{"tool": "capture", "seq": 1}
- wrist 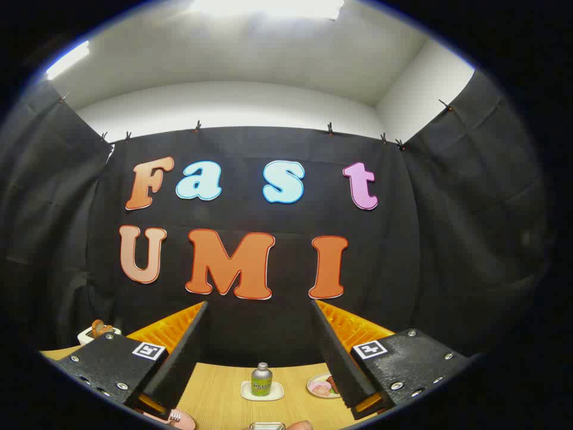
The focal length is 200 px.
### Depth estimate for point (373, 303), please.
0.721 m.

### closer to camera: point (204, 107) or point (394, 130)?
Point (204, 107).

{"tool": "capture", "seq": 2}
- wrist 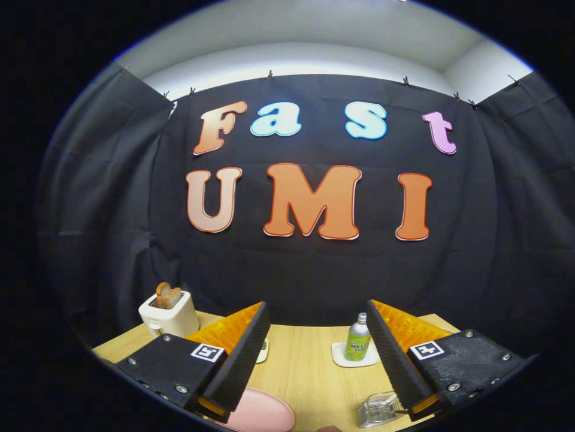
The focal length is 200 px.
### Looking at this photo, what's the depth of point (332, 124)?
0.712 m.

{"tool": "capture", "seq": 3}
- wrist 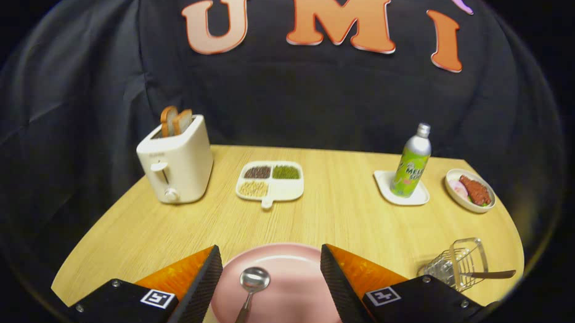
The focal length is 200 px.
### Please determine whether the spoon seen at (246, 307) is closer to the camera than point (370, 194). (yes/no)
Yes.

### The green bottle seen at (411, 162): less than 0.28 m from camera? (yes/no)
No.

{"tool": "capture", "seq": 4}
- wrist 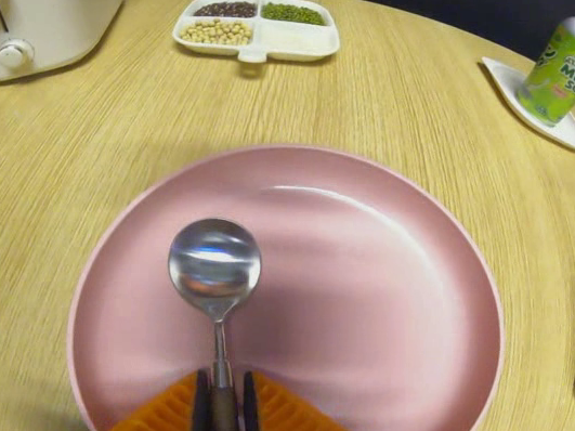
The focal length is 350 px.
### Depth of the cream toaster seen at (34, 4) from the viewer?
0.182 m.

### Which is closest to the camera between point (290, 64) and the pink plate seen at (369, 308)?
The pink plate seen at (369, 308).

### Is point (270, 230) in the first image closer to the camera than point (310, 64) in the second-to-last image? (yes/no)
No.

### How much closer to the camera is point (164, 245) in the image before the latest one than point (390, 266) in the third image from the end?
0.354 m.

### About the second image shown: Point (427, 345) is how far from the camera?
0.052 m.

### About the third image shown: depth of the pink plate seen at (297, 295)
0.234 m.

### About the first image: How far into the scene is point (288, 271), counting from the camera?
0.730 m.

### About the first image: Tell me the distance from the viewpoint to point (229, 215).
0.775 m.

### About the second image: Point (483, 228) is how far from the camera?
0.558 m.

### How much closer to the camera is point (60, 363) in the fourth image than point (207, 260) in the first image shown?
0.570 m.

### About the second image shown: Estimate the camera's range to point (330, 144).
0.711 m.

